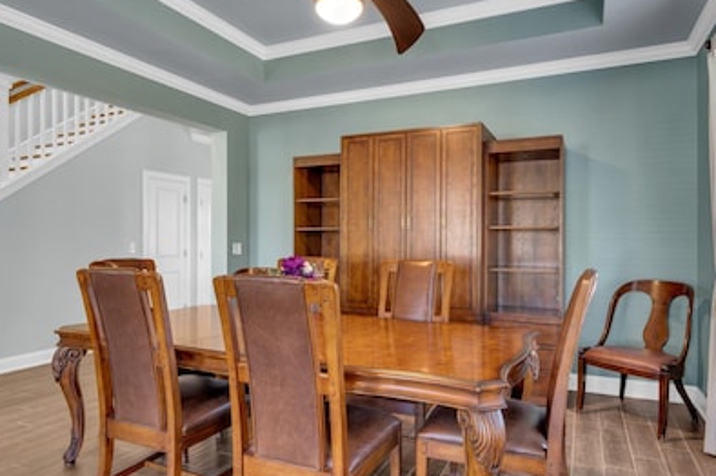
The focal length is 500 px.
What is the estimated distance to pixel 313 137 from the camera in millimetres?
5085

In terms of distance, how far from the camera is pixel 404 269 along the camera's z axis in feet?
10.6

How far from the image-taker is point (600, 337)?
12.8 ft

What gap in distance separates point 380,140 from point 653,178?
214 cm

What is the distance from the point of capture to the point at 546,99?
4.14 meters

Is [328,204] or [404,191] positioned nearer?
[404,191]

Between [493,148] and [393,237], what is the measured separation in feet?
3.51

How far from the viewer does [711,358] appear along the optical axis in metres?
2.83

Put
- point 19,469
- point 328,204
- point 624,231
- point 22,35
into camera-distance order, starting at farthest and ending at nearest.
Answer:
point 328,204, point 624,231, point 22,35, point 19,469

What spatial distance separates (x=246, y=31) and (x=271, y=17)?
40 cm

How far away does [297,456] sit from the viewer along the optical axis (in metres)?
1.74

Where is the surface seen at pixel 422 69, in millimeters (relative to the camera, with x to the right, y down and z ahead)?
(548, -1426, 4237)

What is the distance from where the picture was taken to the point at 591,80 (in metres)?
4.01

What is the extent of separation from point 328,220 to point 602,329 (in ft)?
8.80

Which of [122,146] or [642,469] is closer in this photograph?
[642,469]

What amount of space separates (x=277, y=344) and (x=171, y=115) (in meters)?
3.43

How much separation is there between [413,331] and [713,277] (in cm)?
224

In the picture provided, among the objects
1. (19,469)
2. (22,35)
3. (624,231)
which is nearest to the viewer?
(19,469)

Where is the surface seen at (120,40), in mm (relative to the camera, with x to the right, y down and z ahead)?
(-1743, -1449, 3648)

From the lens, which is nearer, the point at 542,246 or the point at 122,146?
the point at 542,246

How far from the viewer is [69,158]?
5.15 m

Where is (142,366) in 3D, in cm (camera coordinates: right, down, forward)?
(-90, 54, 206)

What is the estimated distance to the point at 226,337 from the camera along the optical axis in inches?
69.6
